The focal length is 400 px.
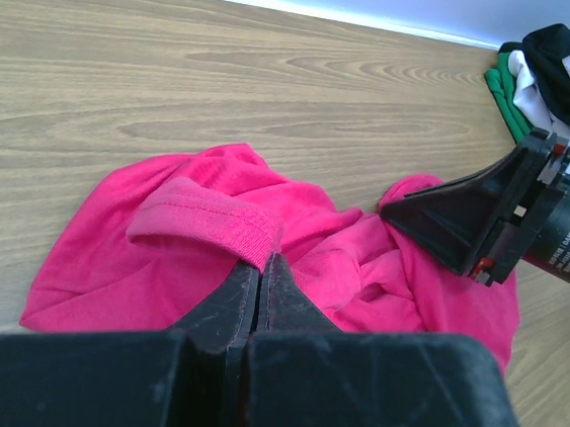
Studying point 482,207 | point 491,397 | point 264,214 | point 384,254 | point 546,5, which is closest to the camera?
point 491,397

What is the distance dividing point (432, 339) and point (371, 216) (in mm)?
294

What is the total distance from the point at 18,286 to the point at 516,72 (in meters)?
0.582

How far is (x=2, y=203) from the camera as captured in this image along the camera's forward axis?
0.719 feet

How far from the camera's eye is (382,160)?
378mm

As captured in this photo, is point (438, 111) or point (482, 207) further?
point (438, 111)

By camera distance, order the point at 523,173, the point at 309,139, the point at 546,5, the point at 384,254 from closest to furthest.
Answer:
1. the point at 523,173
2. the point at 384,254
3. the point at 309,139
4. the point at 546,5

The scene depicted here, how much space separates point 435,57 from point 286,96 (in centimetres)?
25.5

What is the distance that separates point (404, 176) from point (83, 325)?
0.300 m

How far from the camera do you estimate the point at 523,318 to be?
384 millimetres

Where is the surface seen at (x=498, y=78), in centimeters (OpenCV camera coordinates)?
(28.4, -18.0, 52.7)

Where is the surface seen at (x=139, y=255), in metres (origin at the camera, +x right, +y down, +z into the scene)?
(-0.080, 0.023, 0.215)

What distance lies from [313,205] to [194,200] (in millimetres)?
137

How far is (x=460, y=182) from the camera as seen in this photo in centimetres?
28.4

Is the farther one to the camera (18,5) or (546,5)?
(546,5)

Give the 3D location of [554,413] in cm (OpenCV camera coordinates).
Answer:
(24.1, 17.9, 35.3)

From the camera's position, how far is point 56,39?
272mm

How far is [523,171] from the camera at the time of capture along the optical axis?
0.771 feet

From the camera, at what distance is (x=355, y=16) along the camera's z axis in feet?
1.474

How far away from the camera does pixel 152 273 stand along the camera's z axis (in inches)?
8.04

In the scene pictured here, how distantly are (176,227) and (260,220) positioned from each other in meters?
0.031

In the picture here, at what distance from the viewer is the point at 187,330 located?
7.6 centimetres

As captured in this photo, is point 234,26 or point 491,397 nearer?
point 491,397
